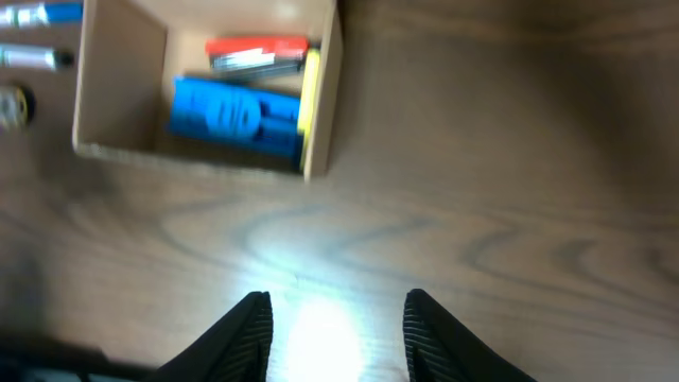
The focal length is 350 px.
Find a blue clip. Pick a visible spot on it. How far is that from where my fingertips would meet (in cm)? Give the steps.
Where the fingertips would meet: pixel (335, 316), depth ≈ 9.5 cm
Blue clip: pixel (244, 117), depth ≈ 32.7 cm
Forward = object depth - fingertip depth = 32.7 - 9.5 = 23.2 cm
Right of the fingertips ≈ -8.7 cm
Down from the fingertips ≈ -10.4 cm
Distance = √(forward² + right² + down²) = √(23.2² + (-8.7)² + (-10.4)²) = 26.9 cm
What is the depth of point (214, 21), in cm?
31.9
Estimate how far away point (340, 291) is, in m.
0.356
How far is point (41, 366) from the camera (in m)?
0.379
